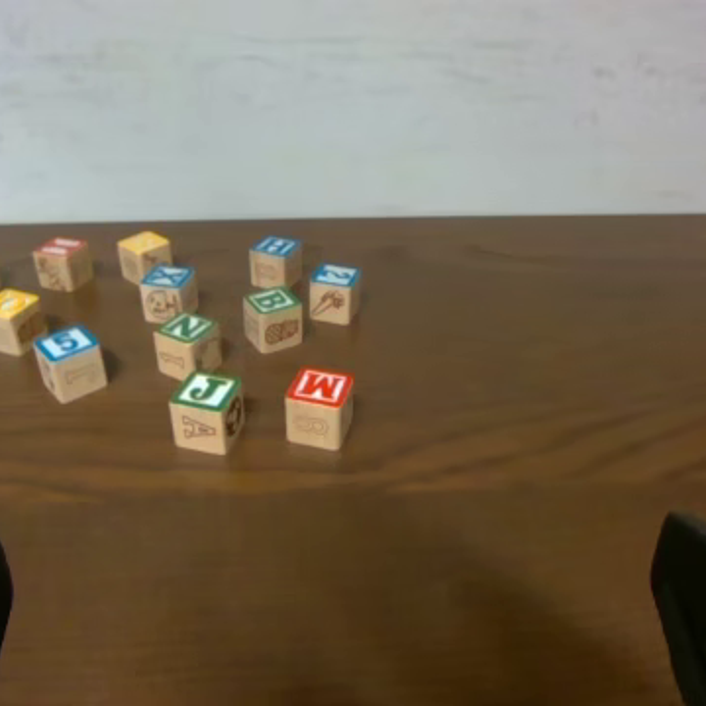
### How much does the wrist need to advance for the fingertips to be even with the B-sided cube at (208, 403)?
0.214 m

### can u tell if the B-sided cube at (208, 403) is left or right of gripper
Left

